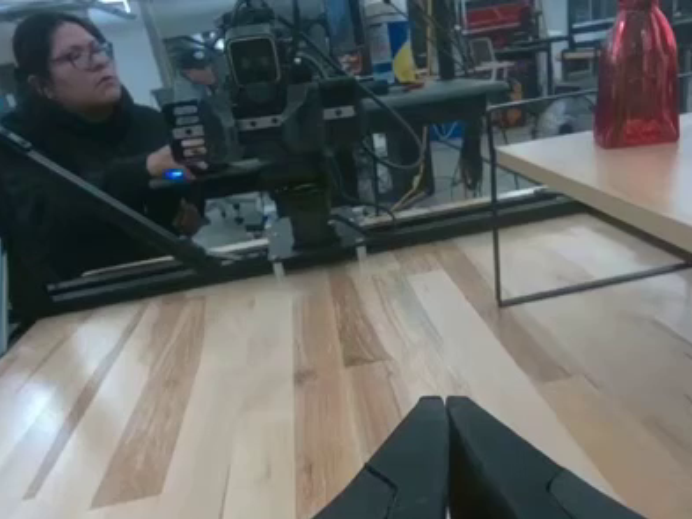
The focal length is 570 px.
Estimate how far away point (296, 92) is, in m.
0.528
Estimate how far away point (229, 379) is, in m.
0.494
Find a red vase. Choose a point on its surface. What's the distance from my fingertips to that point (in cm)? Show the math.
Where the fingertips would meet: pixel (444, 415), depth ≈ 10.9 cm
Red vase: pixel (636, 108), depth ≈ 41.1 cm
Ahead = object depth - fingertip depth = 41.1 - 10.9 = 30.2 cm
Right of the fingertips ≈ 16.9 cm
Down from the fingertips ≈ -17.1 cm
Straight-line distance = sqrt(ahead^2 + right^2 + down^2) = sqrt(30.2^2 + 16.9^2 + (-17.1)^2) = 38.6 cm
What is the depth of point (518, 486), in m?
0.069
